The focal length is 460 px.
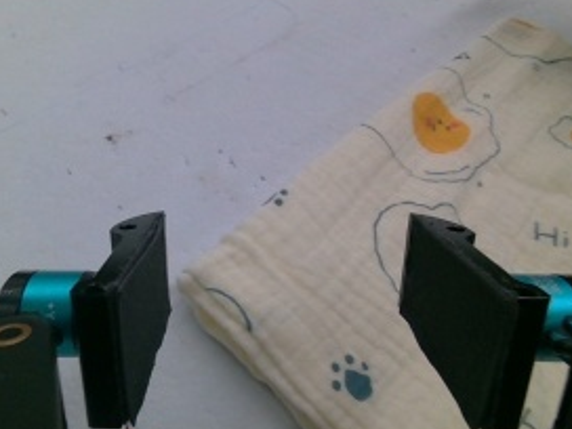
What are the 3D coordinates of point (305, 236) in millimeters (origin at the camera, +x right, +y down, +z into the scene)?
(7, 9, 176)

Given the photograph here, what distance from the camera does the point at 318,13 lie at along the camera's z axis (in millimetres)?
316

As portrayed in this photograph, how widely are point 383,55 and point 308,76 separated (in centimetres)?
5.8

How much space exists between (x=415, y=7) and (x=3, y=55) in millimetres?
275

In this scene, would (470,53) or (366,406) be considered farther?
(470,53)

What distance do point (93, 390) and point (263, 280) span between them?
0.094 meters

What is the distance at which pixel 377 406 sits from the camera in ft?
0.477

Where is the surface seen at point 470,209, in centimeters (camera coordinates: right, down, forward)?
(8.0, -0.2, 21.0)

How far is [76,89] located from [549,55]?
0.278 meters

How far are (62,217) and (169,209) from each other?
4.3cm

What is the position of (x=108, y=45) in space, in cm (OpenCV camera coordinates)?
(-10.4, -9.9, 26.0)

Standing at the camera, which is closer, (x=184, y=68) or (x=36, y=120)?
(x=36, y=120)

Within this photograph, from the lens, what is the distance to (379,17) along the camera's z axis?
324mm

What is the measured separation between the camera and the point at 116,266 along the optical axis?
75 mm

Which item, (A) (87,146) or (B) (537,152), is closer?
(A) (87,146)

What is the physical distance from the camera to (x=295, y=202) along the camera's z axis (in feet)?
0.594

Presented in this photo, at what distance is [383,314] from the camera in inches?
6.63

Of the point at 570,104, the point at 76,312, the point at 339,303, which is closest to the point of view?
the point at 76,312

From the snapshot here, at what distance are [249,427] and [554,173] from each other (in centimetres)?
19.3

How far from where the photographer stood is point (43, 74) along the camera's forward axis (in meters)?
0.235

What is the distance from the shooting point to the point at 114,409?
0.227ft

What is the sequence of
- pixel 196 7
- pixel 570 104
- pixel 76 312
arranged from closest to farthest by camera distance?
pixel 76 312
pixel 570 104
pixel 196 7

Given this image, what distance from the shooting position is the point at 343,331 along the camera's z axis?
159mm
